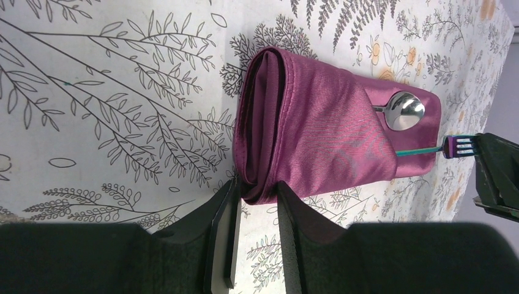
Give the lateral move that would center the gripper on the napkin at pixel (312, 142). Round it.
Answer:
3 cm right
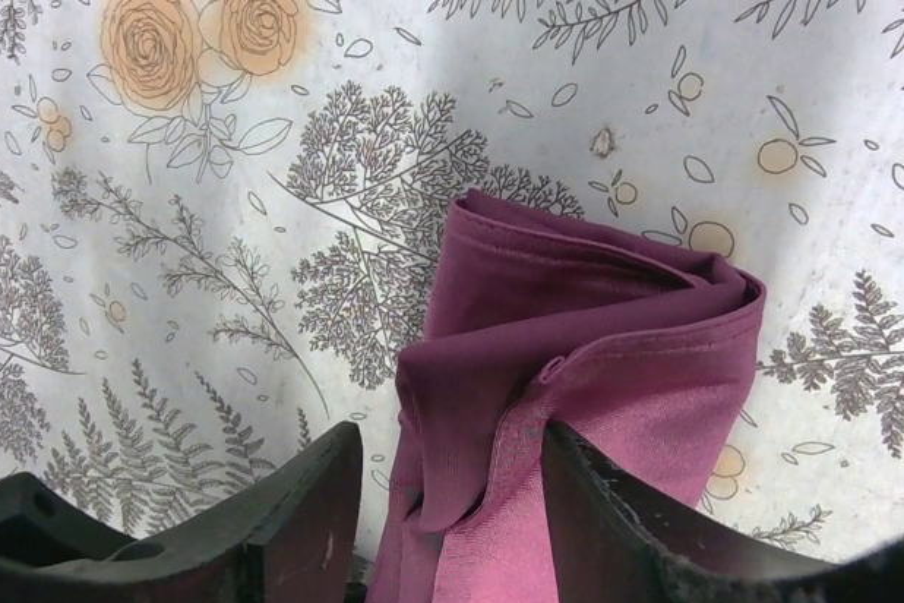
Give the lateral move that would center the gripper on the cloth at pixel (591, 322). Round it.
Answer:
3 cm right
